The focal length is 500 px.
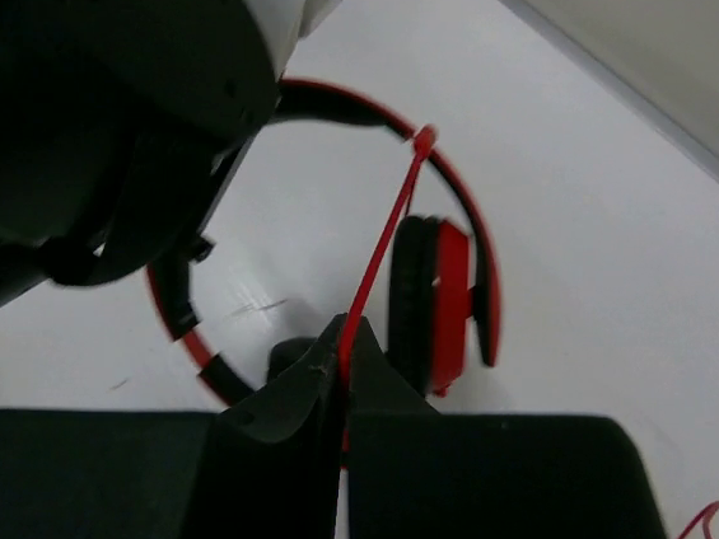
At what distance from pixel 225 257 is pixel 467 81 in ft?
0.984

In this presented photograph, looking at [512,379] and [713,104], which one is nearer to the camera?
[512,379]

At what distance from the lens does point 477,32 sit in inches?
21.14

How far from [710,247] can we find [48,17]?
49.6 centimetres

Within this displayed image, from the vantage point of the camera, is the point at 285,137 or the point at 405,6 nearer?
the point at 285,137

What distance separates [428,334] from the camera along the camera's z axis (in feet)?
0.753

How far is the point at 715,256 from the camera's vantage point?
421 millimetres

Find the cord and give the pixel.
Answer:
(384, 247)

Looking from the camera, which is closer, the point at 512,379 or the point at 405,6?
the point at 512,379

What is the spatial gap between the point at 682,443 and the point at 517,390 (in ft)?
0.407

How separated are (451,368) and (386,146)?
0.288 metres

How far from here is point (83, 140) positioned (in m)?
0.099

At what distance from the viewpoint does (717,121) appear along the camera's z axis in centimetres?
46.4

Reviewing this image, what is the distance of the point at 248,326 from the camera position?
0.405 meters

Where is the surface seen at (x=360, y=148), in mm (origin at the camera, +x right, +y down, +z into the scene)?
(1, -116, 474)

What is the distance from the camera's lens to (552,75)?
509mm

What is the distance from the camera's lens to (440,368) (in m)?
0.235

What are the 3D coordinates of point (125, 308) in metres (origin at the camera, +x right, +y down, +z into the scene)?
(-0.192, 0.032, 0.413)
